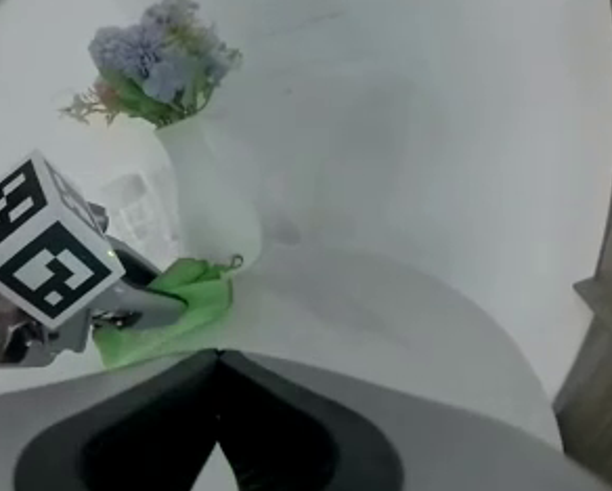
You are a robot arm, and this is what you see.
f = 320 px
How far off is the spot at (309, 45) from whoever took this picture in meters? Round it. Answer in a sentence.
Answer: It's roughly 0.39 meters from the lens.
How far off is the spot at (223, 282) from whoever took this picture in meters? Round it. Answer in a sentence.
Answer: It's roughly 0.32 meters from the lens.
How far off is the spot at (395, 221) from whoever took this picture in meters? Round it. Answer in a sentence.
Answer: It's roughly 0.53 meters from the lens.
How far off is the spot at (359, 259) from whoever took this picture in meters? Round it. Answer in a sentence.
Answer: It's roughly 0.37 meters from the lens.
How far off is the spot at (447, 332) from whoever took this picture in meters? Round it. Answer in a sentence.
Answer: It's roughly 0.27 meters from the lens.
How far off is the spot at (13, 7) from whoever took this picture in meters? Round it. Answer in a sentence.
Answer: It's roughly 0.30 meters from the lens.
How much is the distance from the spot at (359, 259) to the spot at (395, 221) in meters? Round it. Tell me briefly.
Answer: Around 0.19 meters, point to point.
